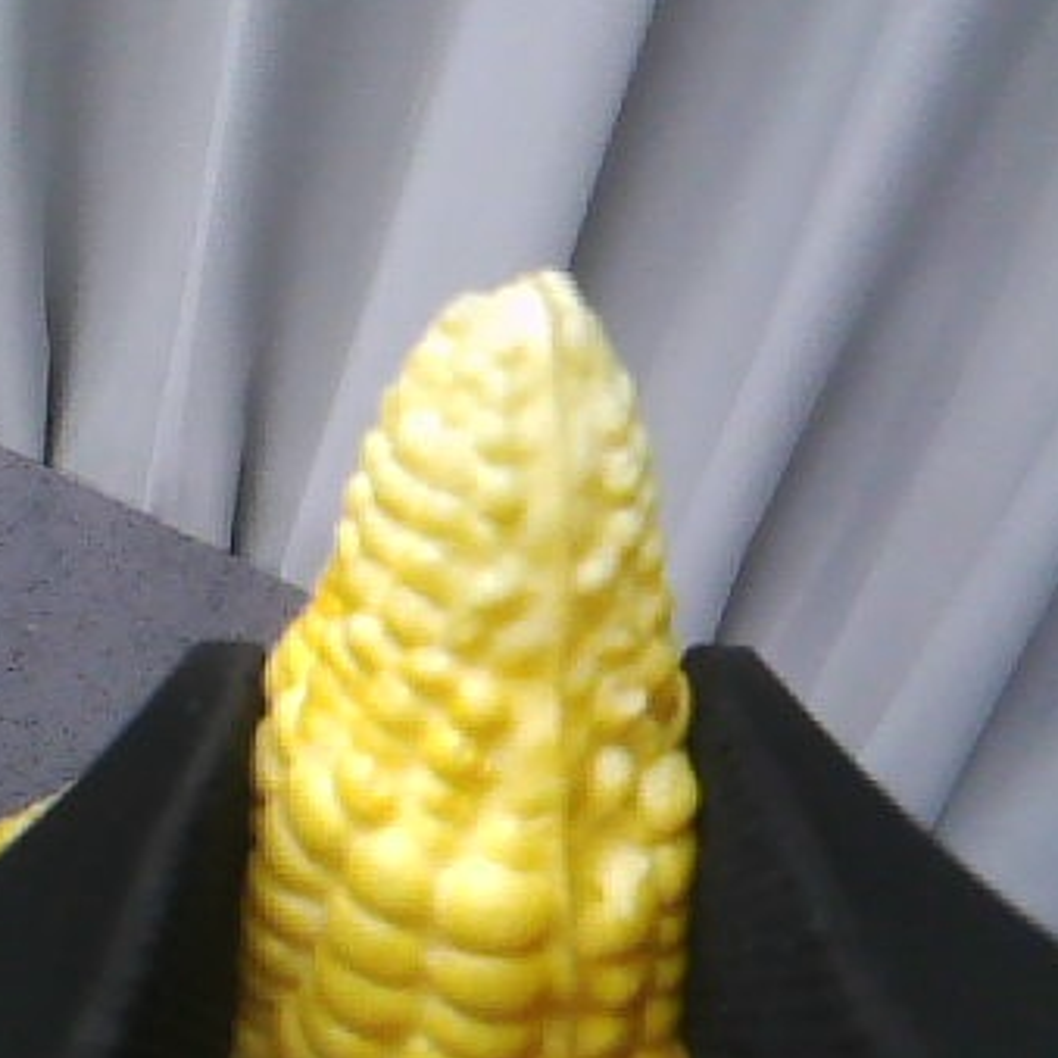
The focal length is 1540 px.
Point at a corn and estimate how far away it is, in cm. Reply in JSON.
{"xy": [472, 778], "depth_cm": 9.9}
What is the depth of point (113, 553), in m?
0.797
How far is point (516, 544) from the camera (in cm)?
9.8
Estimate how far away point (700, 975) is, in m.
0.108
